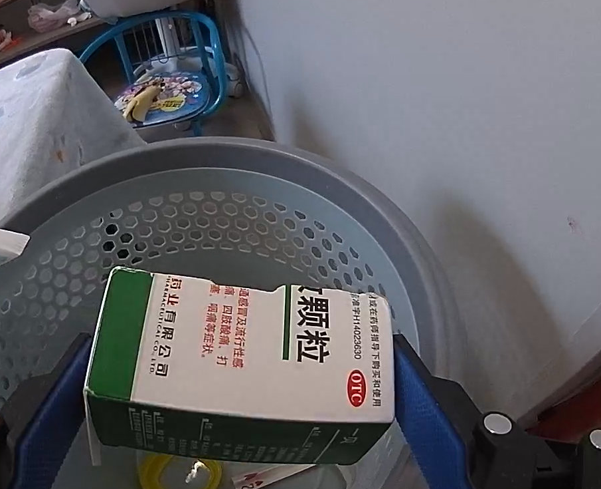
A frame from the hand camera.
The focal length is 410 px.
Prompt: Taking the spot at pixel (277,438) as the reference, how far behind it is the spot at pixel (493,190) in depth? Tell me briefly.
Response: Estimated 13 cm.

Prompt: Can you tell me which is farther away, the spot at pixel (350,131) or the spot at pixel (417,417)? Answer in a sentence.
Response: The spot at pixel (350,131) lies farther out.

Prompt: What distance is the spot at pixel (132,358) from the camera at? Tell me briefly.
Response: About 9 cm from the camera.

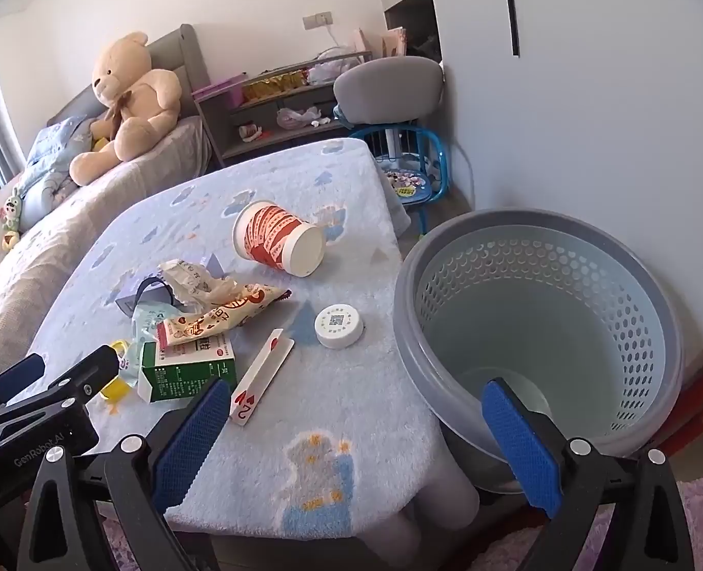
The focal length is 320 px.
Prompt: Can you tell me which is farther away, the spot at pixel (467,101) or the spot at pixel (227,67)? Answer in a sentence.
Response: The spot at pixel (227,67) lies farther out.

Prompt: What distance is the spot at pixel (266,70) from the camera at? Tell me briefly.
Response: About 151 cm from the camera.

